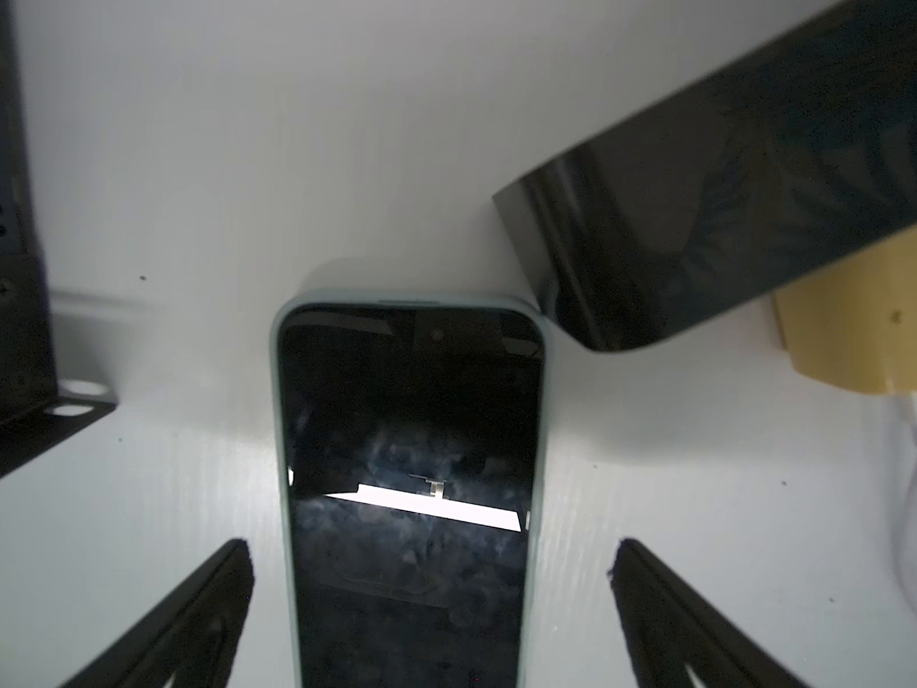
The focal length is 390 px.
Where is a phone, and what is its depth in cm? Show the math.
Position in the image: (412, 453)
Edges: (281, 489), (542, 489)
Apparent size = 542 - 281 = 261 px
True size ≈ 7.4 cm
Depth = focal length × true size / apparent size = 390 × 7.4 / 261 = 11.1 cm
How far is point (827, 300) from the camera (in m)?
0.09
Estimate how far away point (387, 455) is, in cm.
10.6
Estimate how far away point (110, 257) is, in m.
0.11
